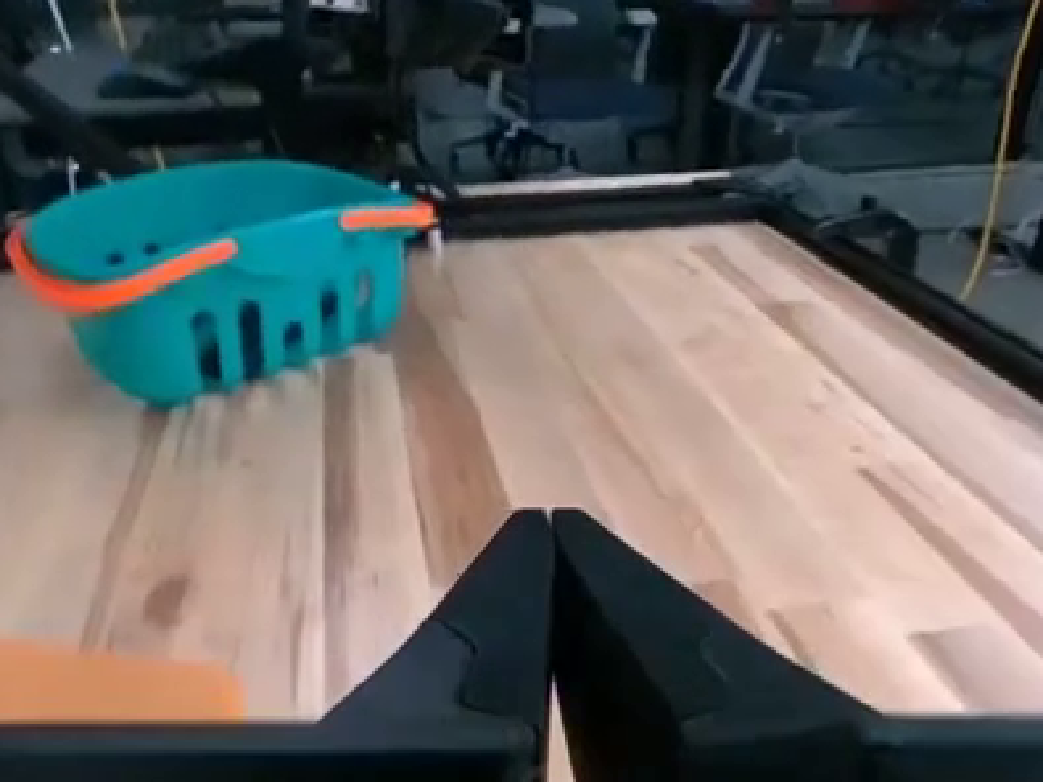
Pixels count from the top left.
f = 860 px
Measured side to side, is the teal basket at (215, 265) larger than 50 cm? nope
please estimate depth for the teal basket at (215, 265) ~45.6 cm
